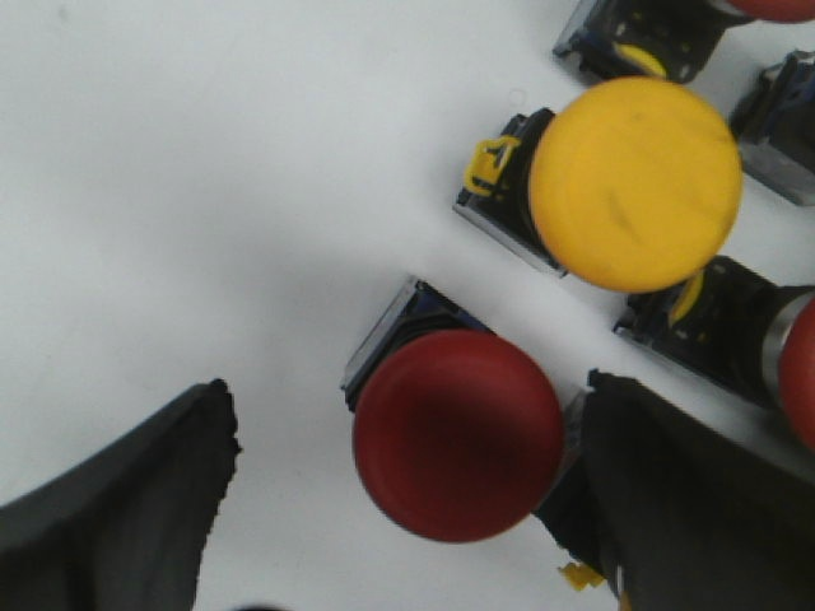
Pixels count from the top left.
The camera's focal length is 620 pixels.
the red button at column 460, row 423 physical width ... 3.7 centimeters
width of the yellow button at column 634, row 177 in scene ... 3.7 centimeters
